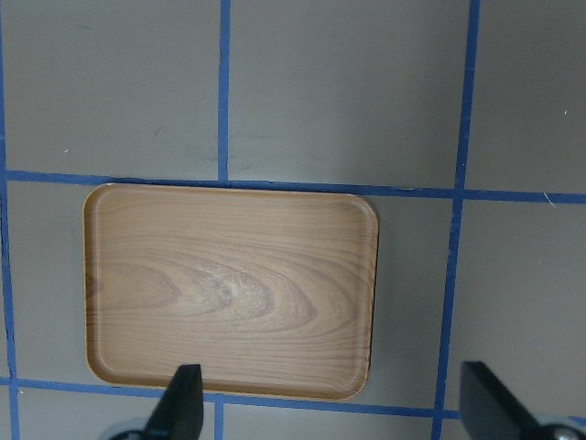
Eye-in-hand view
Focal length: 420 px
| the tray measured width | 12 inches |
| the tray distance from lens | 18 inches |
